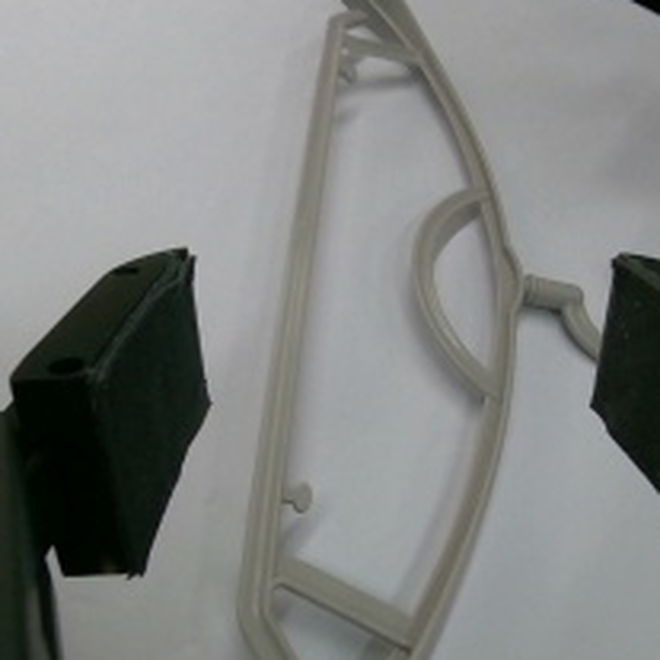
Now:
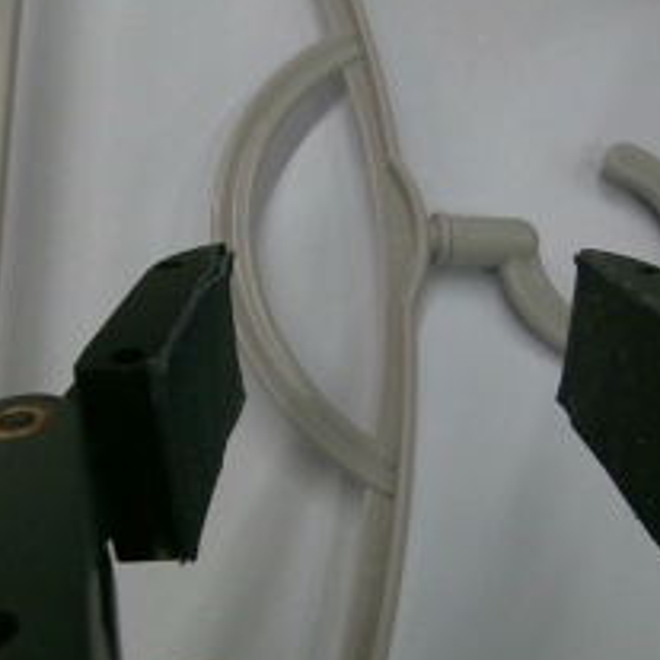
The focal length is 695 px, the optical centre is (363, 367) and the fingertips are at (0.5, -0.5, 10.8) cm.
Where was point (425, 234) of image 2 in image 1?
[522, 283]
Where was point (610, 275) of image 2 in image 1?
[652, 281]
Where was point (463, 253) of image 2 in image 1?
[542, 297]
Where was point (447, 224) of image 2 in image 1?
[535, 281]
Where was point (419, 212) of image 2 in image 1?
[519, 272]
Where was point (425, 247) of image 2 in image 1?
[522, 289]
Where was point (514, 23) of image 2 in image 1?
[575, 193]
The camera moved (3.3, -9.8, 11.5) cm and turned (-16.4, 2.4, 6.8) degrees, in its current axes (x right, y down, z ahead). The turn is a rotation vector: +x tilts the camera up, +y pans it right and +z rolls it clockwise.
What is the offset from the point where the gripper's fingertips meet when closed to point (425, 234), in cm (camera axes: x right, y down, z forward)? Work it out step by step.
In image 1: (522, 283)
Lens distortion: small
Corrected for the turn = (522, 283) rotated by (16.4, -2.4, -6.8) degrees = (479, 51)
Disparity in y = 51 - 234 = -183 px
Pixels from centre = 51 - 367 = -316 px
Depth = (focal length * move down - pixels from centre * move ahead) / disparity = (695 * (-9.8) - (-316) * 11.5) / (-183) = (-6811 - (-3634)) / (-183) = -3177 / (-183) = 17.4 cm
Right of the camera = (x - centre x) * depth / focal length = (425 - 363) * 17.4 / 695 = 1.6 cm
Down from the camera = (y - centre y) * depth / focal length = (234 - 367) * 17.4 / 695 = -3.3 cm
Offset = (right, down, depth) - fingertips = (1.6, -3.3, 17.4) - (0.5, -0.5, 10.8) = (1.1, -2.8, 6.6) cm
Would the fingertips close on that exact spot? no
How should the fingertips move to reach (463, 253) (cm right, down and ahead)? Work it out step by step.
In image 1: (542, 297)
Lens distortion: small
Corrected for the turn = (542, 297) rotated by (16.4, -2.4, -6.8) degrees = (501, 65)
Disparity in y = 65 - 253 = -188 px
Pixels from centre = 65 - 367 = -302 px
Depth = (focal length * move down - pixels from centre * move ahead) / disparity = (695 * (-9.8) - (-302) * 11.5) / (-188) = (-6811 - (-3473)) / (-188) = -3338 / (-188) = 17.8 cm
Right of the camera = (x - centre x) * depth / focal length = (463 - 363) * 17.8 / 695 = 2.6 cm
Down from the camera = (y - centre y) * depth / focal length = (253 - 367) * 17.8 / 695 = -2.9 cm
Offset = (right, down, depth) - fingertips = (2.6, -2.9, 17.8) - (0.5, -0.5, 10.8) = (2.1, -2.4, 7.0) cm
Would the fingertips close on that exact spot? no
